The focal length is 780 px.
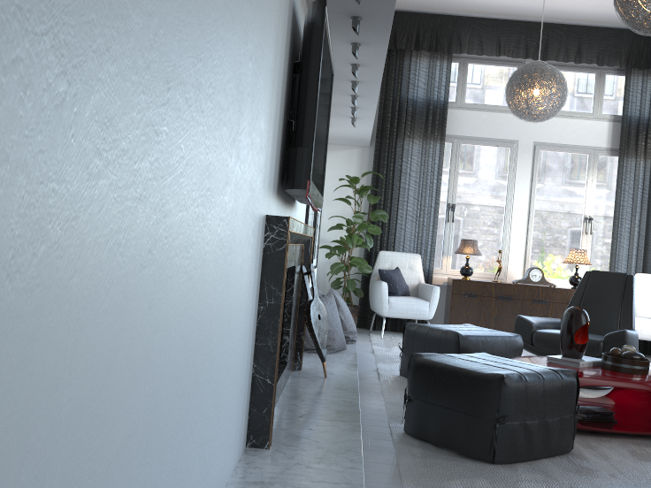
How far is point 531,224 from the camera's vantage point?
8.12 m

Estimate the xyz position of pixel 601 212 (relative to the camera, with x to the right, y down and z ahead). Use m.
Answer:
(2.87, -0.33, 8.12)

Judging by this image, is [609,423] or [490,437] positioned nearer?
[490,437]

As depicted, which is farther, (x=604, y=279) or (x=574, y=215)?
(x=574, y=215)

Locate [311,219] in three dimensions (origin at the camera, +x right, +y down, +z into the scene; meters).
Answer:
(-0.09, -0.16, 5.15)

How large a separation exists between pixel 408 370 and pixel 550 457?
2.35ft

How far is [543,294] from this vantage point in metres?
7.63

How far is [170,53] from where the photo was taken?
114cm

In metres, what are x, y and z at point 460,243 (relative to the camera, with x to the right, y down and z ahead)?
(1.34, 0.00, 7.80)

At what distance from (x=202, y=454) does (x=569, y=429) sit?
2207mm

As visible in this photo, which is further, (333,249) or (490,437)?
(333,249)

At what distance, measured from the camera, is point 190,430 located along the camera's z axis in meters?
1.56

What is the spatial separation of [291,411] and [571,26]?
618cm

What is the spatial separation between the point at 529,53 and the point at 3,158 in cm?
787

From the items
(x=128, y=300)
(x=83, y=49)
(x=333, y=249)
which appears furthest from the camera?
(x=333, y=249)

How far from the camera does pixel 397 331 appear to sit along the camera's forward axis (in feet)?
26.3

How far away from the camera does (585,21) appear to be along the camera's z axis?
25.9 ft

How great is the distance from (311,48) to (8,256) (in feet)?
7.60

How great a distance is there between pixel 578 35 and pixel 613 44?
0.37 meters

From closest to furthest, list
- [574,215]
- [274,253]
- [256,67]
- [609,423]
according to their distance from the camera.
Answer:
[256,67] < [274,253] < [609,423] < [574,215]

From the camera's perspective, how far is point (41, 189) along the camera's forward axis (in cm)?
72

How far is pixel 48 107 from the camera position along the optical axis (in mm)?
715

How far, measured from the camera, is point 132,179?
3.29ft
